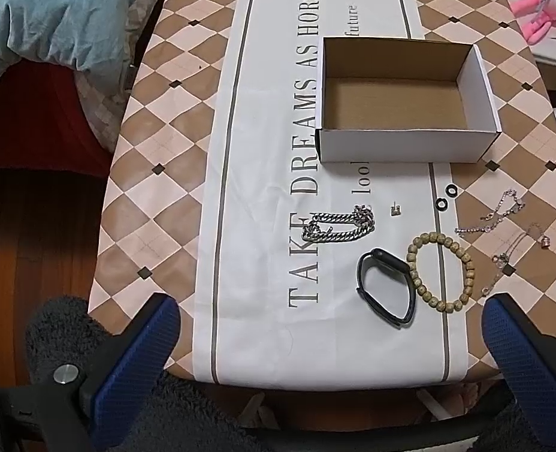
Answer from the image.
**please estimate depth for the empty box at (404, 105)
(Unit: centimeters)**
Estimated at 39.4 centimeters.

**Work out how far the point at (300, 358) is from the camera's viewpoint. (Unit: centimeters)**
Roughly 33.8 centimeters from the viewpoint.

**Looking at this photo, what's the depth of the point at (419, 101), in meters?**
The camera is 0.394 meters from the point at (419, 101).

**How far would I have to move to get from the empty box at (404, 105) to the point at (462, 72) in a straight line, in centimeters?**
About 8.5 centimeters apart.

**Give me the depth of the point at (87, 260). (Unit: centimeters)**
Around 90.1 centimeters.

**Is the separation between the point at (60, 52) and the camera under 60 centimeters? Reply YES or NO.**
YES

